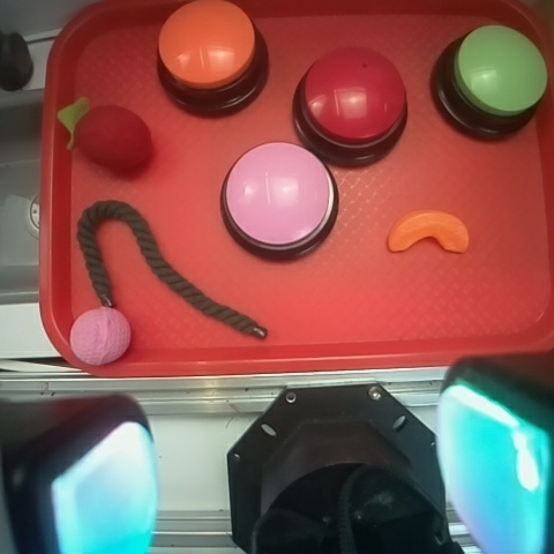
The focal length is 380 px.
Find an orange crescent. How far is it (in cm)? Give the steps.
Position in the image: (428, 233)
Edges: (390, 231), (468, 232)
Apparent span = √((468 - 390)² + (232 - 231)²) = 78 px
True span ≈ 5.9 cm
Distance = focal length · true span / apparent span = 380 · 5.9 / 78 = 28.7 cm
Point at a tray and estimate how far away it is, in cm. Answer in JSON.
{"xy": [504, 322], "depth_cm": 29.4}
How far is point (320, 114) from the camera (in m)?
0.270
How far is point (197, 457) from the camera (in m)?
0.284
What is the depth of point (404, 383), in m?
0.286
